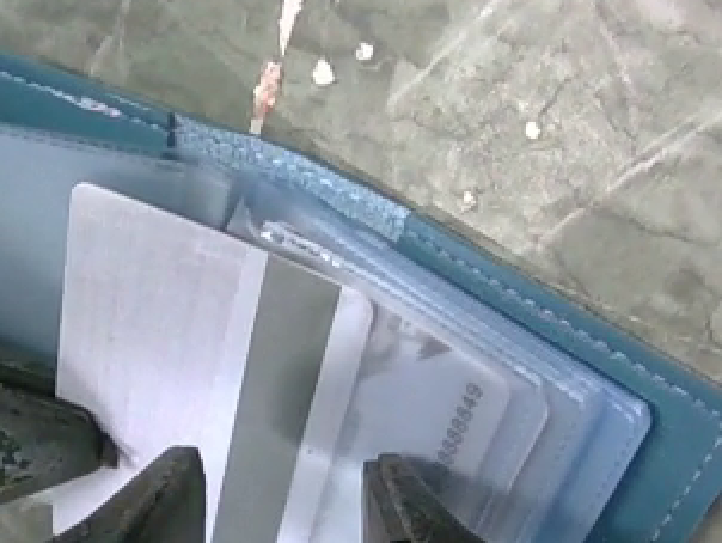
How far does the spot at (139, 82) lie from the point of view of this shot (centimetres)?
17.3 centimetres.
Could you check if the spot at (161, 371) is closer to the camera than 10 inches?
Yep.
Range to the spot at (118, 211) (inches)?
6.1 inches.
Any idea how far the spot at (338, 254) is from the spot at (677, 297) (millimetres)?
50 millimetres.
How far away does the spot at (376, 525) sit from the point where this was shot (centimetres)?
11.4 centimetres.
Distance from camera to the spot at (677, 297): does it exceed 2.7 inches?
Yep.
